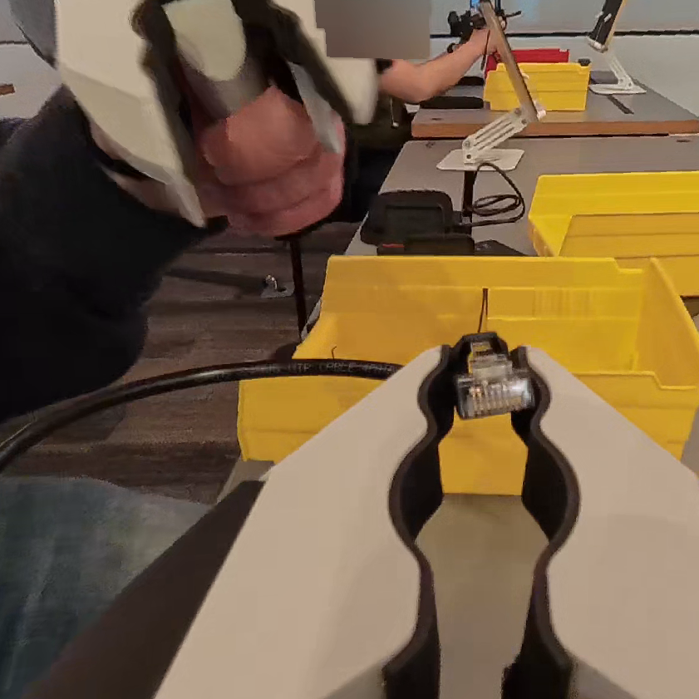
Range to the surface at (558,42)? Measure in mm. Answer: 4686 mm
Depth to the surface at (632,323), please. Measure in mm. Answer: 550 mm
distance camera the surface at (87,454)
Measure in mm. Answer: 1896 mm
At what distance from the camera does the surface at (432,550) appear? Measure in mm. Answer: 401 mm
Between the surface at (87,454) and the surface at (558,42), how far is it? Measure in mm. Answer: 4253 mm
